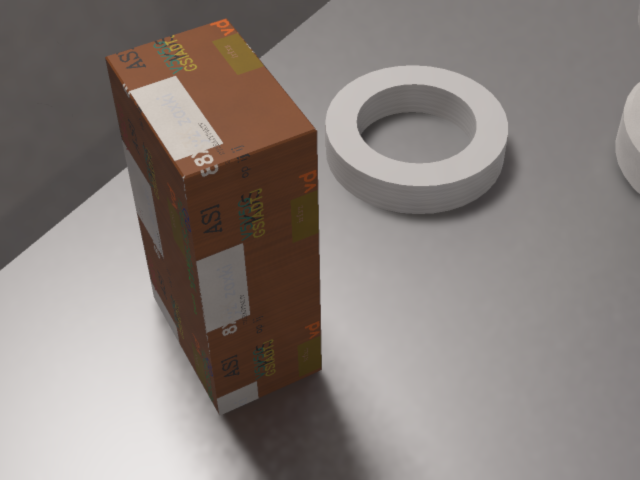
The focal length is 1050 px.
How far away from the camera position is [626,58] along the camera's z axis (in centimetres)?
74.6

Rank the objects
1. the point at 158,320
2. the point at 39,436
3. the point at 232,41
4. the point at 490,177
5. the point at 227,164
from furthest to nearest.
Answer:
the point at 490,177
the point at 158,320
the point at 39,436
the point at 232,41
the point at 227,164

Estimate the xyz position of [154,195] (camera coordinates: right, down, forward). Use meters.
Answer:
(-0.077, -0.021, 0.489)

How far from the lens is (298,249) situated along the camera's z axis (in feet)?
1.60

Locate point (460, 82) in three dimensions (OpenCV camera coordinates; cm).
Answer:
(9.3, -10.4, 69.2)

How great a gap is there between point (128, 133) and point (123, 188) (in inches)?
6.96

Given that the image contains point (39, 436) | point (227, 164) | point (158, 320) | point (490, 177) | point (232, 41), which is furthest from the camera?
point (490, 177)

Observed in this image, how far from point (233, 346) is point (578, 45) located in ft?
1.26

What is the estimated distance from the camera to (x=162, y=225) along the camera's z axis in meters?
0.50

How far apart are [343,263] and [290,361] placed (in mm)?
93

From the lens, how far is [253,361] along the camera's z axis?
52.9cm

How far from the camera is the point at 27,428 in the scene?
0.54m

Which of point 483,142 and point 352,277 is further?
point 483,142

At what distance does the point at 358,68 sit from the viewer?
742mm

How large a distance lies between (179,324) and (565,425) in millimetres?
208

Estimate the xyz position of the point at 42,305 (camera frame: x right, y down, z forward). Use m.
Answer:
(-0.158, 0.037, 0.600)

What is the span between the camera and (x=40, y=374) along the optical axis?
0.57 metres

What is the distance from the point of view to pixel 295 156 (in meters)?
0.44

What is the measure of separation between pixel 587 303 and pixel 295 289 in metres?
0.19

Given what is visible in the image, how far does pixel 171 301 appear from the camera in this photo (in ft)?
1.81

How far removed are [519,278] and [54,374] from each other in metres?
0.27

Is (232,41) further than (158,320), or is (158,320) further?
(158,320)
